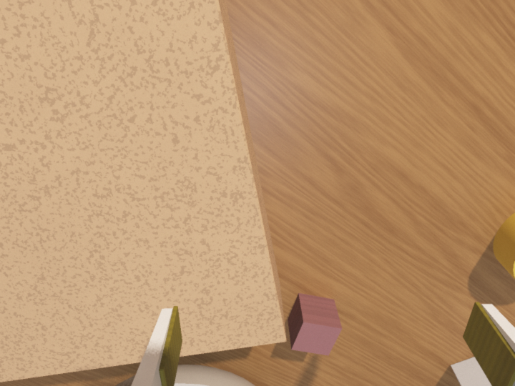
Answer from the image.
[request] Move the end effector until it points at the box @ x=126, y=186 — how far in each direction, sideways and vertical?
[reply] It needs 7.2 cm to the left and 3.5 cm up.
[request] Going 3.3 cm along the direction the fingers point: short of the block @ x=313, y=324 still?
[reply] yes
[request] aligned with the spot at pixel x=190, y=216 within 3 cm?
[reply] no
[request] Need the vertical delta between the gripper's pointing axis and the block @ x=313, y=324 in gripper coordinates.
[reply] Moving 6.2 cm down aligns it.
